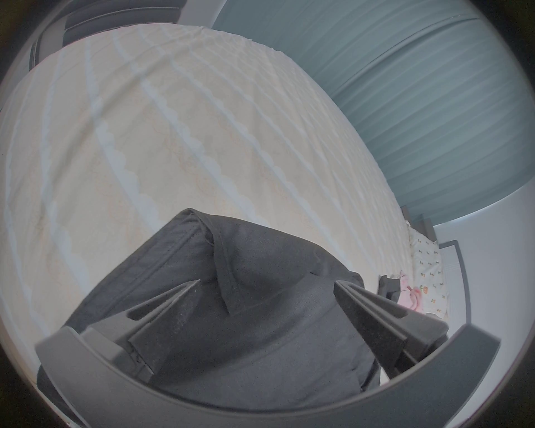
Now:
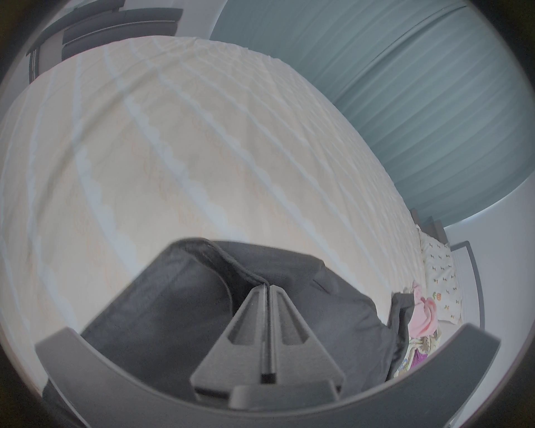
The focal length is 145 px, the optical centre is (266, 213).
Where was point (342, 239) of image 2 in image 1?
[333, 219]
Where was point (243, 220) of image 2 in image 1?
[250, 192]
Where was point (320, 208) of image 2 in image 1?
[314, 190]
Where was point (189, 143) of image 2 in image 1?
[203, 126]
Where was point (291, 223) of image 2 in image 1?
[289, 200]
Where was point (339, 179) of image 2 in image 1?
[332, 168]
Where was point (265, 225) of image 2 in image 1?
[268, 198]
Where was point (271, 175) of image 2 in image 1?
[273, 158]
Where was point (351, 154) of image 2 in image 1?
[346, 148]
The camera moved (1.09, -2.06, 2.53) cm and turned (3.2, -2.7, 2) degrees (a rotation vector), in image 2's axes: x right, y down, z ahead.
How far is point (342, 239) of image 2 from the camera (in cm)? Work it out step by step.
Match in image 1: (333, 219)
Lens distortion: too large to triangulate
Depth ≈ 20.9 cm
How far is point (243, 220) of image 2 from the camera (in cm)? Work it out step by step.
Match in image 1: (250, 192)
Lens distortion: small
Without the rotation = (250, 192) rotated by (-3.2, 2.7, -2) degrees = (256, 201)
Disparity in y = 201 − 220 = -19 px
Pixels from centre = 201 − 213 = -12 px
Depth = (focal length × move down − pixels from centre × move ahead) ÷ disparity = (145 × (-2.06) − (-12) × 2.53) ÷ (-19) = (-298.7 − (-30.36)) ÷ (-19) = -268.34 ÷ (-19) = 14.1 cm
